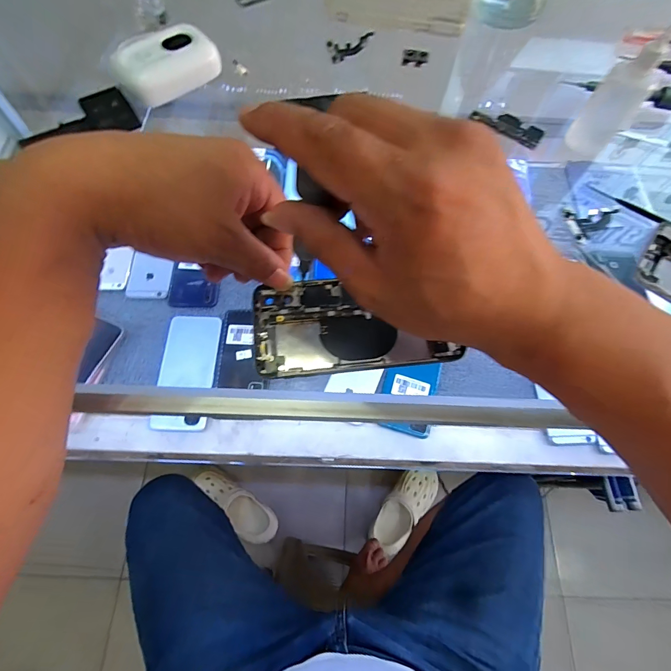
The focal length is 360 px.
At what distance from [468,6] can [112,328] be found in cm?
58.3

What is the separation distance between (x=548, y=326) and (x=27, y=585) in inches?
48.51

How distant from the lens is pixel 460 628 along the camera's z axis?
1.613 feet

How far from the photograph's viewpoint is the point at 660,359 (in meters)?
0.16

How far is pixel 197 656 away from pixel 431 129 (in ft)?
2.08

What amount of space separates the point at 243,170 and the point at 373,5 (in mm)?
336

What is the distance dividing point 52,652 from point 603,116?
4.614 feet

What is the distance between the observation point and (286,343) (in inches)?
9.76

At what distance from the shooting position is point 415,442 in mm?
496

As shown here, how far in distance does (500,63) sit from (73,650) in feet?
4.77

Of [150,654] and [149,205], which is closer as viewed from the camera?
[149,205]

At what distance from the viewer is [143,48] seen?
317mm

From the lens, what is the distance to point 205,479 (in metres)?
1.00

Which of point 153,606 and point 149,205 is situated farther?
point 153,606

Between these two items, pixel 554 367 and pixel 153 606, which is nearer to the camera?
pixel 554 367

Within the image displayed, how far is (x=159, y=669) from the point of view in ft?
1.54

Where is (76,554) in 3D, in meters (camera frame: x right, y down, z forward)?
(-0.657, 0.554, 0.916)

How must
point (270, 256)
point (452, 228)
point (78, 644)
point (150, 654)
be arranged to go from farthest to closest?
point (78, 644)
point (150, 654)
point (270, 256)
point (452, 228)

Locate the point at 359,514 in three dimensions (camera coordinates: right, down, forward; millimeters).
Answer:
(69, 511, 1031)

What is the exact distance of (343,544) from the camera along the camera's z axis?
1000 mm

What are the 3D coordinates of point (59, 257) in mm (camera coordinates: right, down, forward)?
(-126, -36, 165)

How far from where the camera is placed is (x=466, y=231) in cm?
13.1

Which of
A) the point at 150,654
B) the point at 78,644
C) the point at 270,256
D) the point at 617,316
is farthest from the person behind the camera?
the point at 78,644
